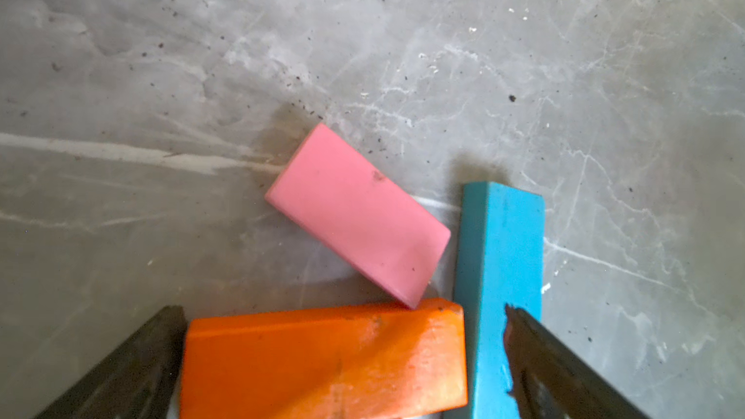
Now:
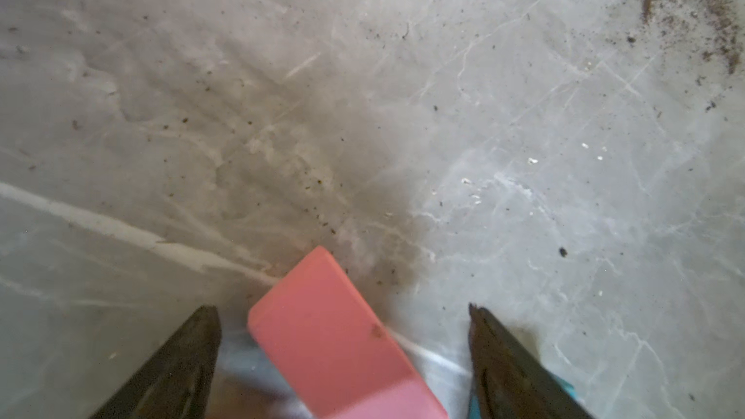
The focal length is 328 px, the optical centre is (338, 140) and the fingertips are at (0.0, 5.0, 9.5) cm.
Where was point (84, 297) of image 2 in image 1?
[108, 218]
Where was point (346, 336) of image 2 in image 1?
[354, 183]
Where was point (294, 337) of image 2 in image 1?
[311, 191]
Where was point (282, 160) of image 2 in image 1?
[261, 65]
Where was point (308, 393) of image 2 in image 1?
[334, 236]
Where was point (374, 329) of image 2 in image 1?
[375, 174]
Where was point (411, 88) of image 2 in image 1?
out of view
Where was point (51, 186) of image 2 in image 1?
[47, 127]
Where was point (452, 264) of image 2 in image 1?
[426, 125]
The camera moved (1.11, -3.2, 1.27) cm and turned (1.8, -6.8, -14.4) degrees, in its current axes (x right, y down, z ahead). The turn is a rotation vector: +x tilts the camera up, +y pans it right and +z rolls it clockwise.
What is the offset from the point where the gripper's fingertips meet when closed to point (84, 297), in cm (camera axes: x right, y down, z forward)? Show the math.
In image 1: (108, 218)
Lens distortion: small
Corrected for the turn = (108, 218) rotated by (-1.8, 6.8, 14.4) degrees = (148, 172)
Parallax in y = 172 - 297 = -125 px
Pixels from centre = 172 - 140 = 32 px
Depth = (focal length * move down - pixels from centre * move ahead) / parallax = (328 * (-3.2) - 32 * 1.27) / (-125) = (-1049.6 - 40.64) / (-125) = -1090.24 / (-125) = 8.7 cm
Right of the camera ≈ -6.8 cm
Down from the camera ≈ 3.9 cm
Offset = (right, down, depth) - fingertips = (-6.8, 3.9, 8.7) - (0.0, 5.0, 9.5) = (-6.8, -1.1, -0.8) cm
Between the fingers? no
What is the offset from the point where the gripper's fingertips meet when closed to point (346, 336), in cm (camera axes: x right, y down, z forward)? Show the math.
In image 1: (354, 183)
Lens distortion: small
Corrected for the turn = (354, 183) rotated by (-1.8, 6.8, 14.4) degrees = (380, 202)
Parallax in y = 202 - 336 = -134 px
Pixels from centre = 202 - 140 = 62 px
Depth = (focal length * move down - pixels from centre * move ahead) / parallax = (328 * (-3.2) - 62 * 1.27) / (-134) = (-1049.6 - 78.74) / (-134) = -1128.34 / (-134) = 8.4 cm
Right of the camera ≈ 0.2 cm
Down from the camera ≈ 4.7 cm
Offset = (right, down, depth) - fingertips = (0.2, 4.7, 8.4) - (0.0, 5.0, 9.5) = (0.2, -0.3, -1.1) cm
Between the fingers? yes
